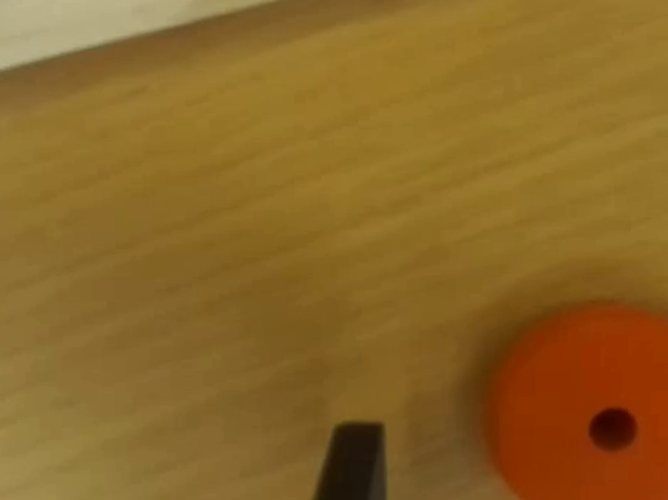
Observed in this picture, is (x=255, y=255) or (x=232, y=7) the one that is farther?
(x=255, y=255)

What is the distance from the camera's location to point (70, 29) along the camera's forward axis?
14.6 cm

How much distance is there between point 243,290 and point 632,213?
0.203 ft

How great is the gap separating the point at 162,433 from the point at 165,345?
16 mm

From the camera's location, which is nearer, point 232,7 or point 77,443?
point 232,7

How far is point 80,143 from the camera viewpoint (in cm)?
16.3

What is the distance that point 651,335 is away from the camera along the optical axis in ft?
0.499

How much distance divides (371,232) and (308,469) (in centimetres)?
4.2

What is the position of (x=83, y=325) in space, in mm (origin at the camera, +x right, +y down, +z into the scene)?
(-39, 12, 171)

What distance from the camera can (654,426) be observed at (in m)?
0.155

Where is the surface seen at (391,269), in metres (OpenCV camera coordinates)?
(0.009, 0.003, 0.165)

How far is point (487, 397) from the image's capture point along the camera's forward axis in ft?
0.552

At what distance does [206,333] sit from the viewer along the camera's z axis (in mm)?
170

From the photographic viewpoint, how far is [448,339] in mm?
167

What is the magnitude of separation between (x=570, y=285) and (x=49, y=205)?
0.081 metres

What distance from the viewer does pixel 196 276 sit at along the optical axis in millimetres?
167
